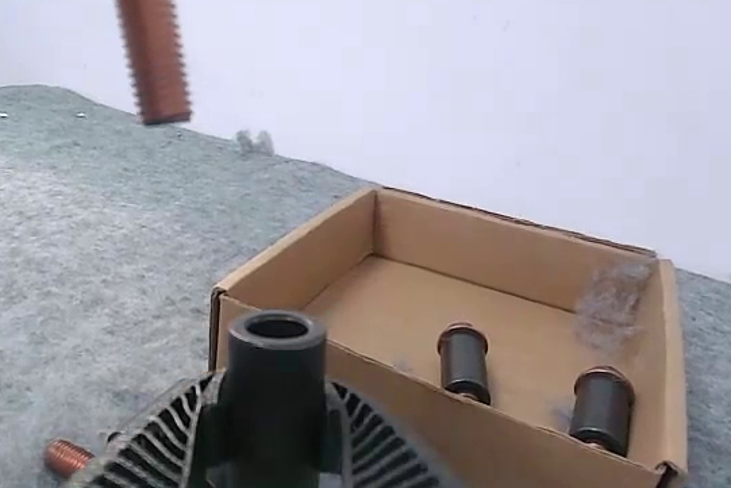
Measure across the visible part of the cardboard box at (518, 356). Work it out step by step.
True span ≈ 16.5 cm
Endpoints: (273, 246), (685, 431)
Span in the image = √((685 − 273)² + (431 − 246)²) = 452 px
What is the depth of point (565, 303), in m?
0.317
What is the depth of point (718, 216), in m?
0.390
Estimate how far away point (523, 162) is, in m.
0.436
